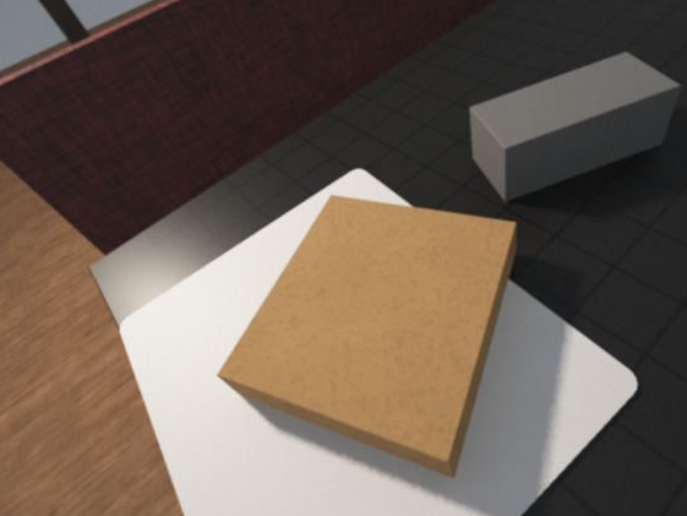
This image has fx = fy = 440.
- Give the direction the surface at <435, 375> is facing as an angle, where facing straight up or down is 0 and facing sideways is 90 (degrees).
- 0 deg
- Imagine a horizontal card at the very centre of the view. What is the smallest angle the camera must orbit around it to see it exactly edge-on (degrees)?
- 48 deg
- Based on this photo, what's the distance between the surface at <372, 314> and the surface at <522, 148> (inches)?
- 8.0 inches
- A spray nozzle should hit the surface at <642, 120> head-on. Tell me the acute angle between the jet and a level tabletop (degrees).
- 0 deg
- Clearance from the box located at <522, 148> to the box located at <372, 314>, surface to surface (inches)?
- 2.5 inches
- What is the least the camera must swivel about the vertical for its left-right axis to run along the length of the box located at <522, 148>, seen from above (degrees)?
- 13 deg
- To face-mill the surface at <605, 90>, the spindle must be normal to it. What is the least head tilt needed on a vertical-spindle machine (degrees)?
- 0 deg
